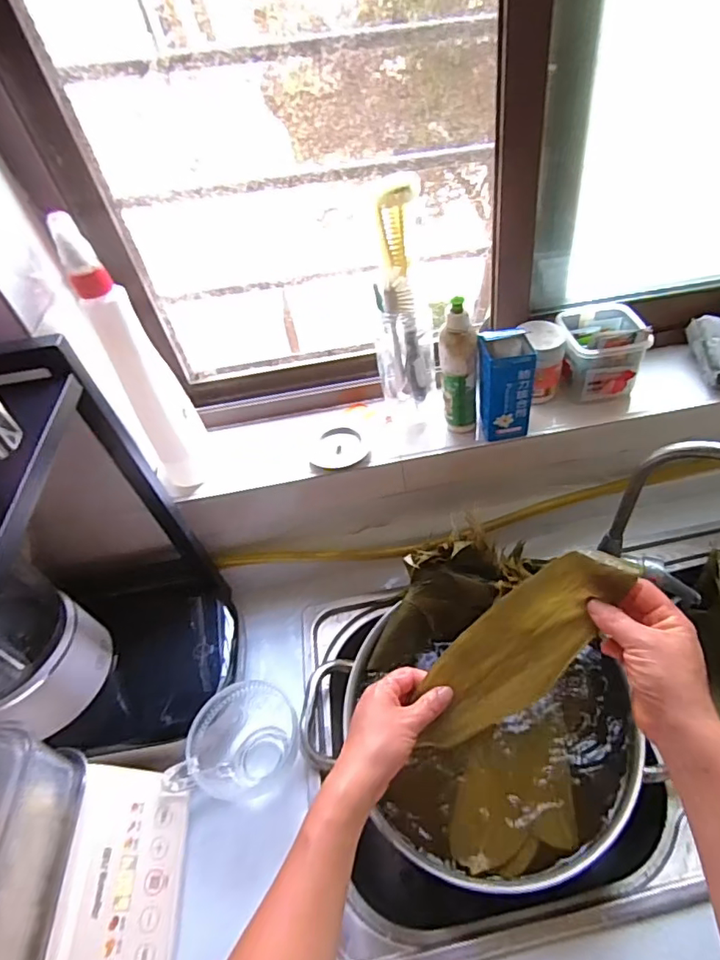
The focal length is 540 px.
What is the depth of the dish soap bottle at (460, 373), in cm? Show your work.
Endpoints: (458, 296), (457, 433)
Real span ≈ 16.7 cm
Span in the image = √((458 - 457)² + (433 - 296)²) = 137 px
Distance from the camera = focal length · real span / span in the image = 540 · 16.7 / 137 = 65.8 cm
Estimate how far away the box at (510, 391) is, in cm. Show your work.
Endpoints: (506, 328), (508, 439)
Real span ≈ 13.5 cm
Span in the image = √((508 - 506)² + (439 - 328)²) = 111 px
Distance from the camera = focal length · real span / span in the image = 540 · 13.5 / 111 = 65.7 cm
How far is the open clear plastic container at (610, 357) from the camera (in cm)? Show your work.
Endpoints: (604, 302), (604, 400)
Real span ≈ 13.1 cm
Span in the image = 400 - 302 = 98 px
Distance from the camera = focal length · real span / span in the image = 540 · 13.1 / 98 = 72.2 cm
